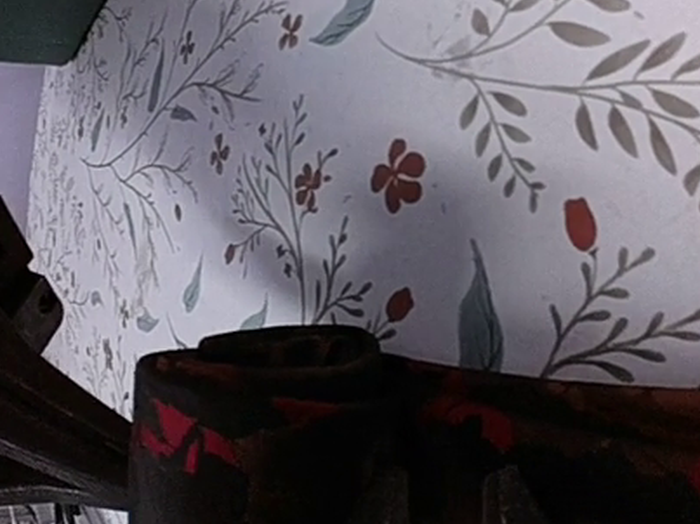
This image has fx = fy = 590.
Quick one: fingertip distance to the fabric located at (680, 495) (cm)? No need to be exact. 4 centimetres
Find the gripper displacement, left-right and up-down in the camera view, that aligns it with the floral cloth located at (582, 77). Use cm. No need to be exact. Right 3 centimetres, up 6 centimetres
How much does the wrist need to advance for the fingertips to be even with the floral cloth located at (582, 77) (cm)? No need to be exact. 4 centimetres
